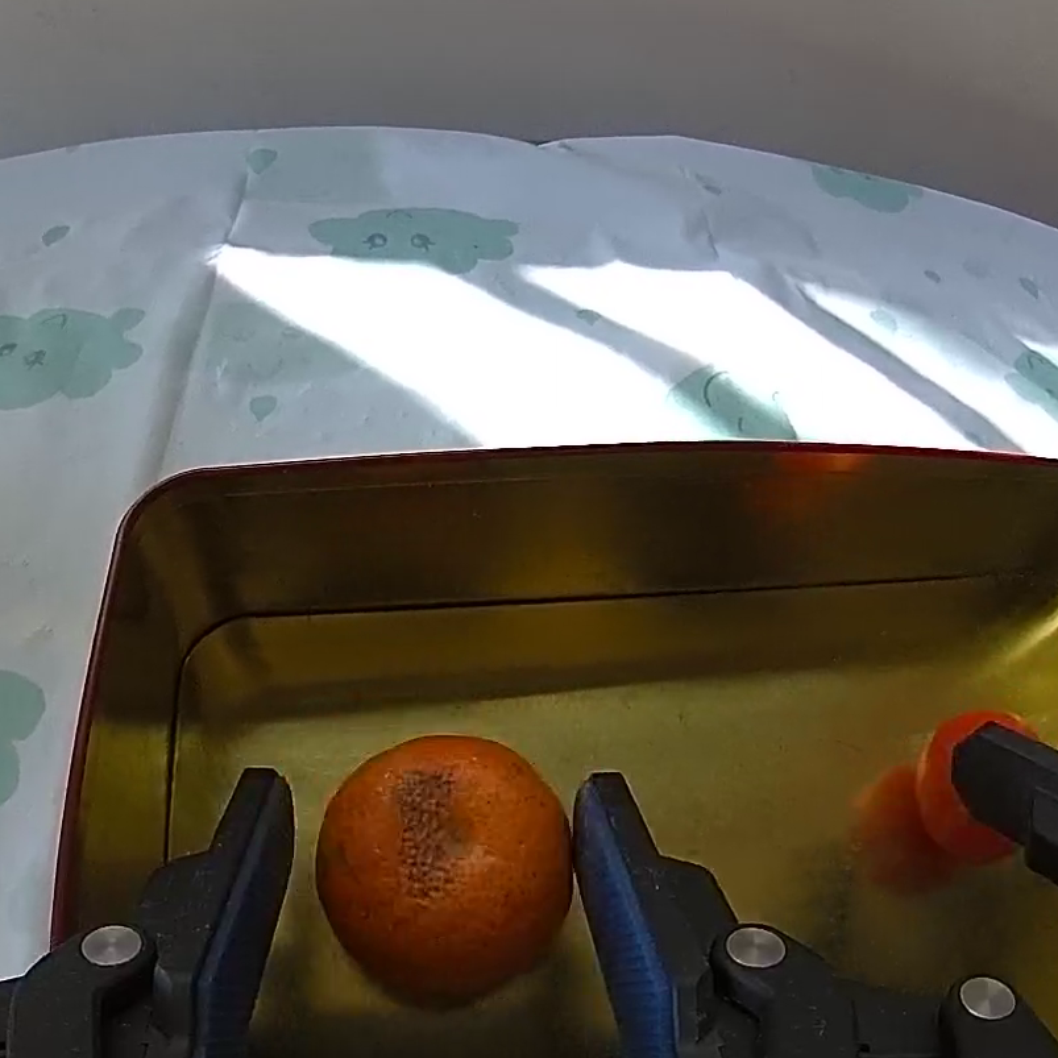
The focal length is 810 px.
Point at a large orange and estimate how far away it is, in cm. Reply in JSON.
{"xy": [442, 862], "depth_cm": 11.0}
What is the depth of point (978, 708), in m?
0.161
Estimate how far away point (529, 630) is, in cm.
17.1
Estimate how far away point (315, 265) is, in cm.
24.5
